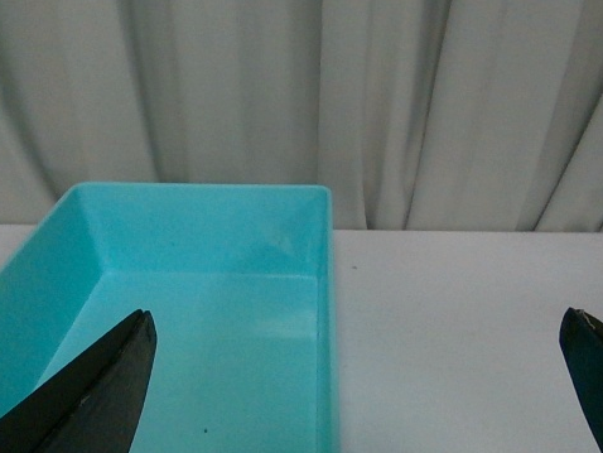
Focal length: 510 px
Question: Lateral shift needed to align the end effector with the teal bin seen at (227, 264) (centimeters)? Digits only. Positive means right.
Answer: -8.4

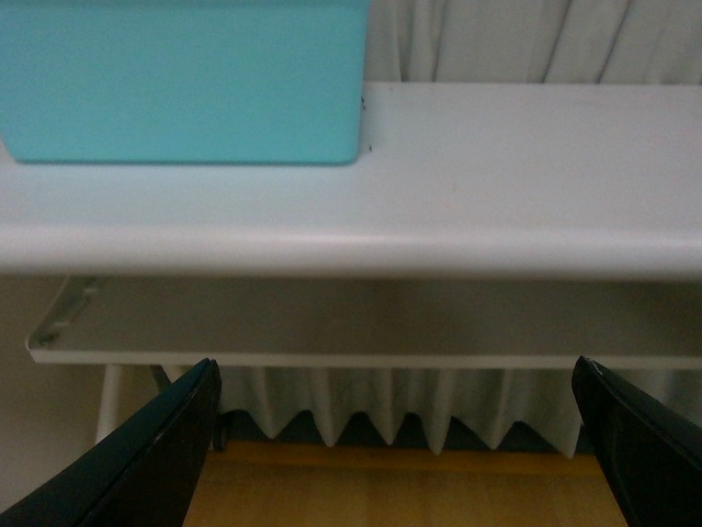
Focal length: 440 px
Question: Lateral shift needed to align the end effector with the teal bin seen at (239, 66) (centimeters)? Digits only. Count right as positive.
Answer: -8.0

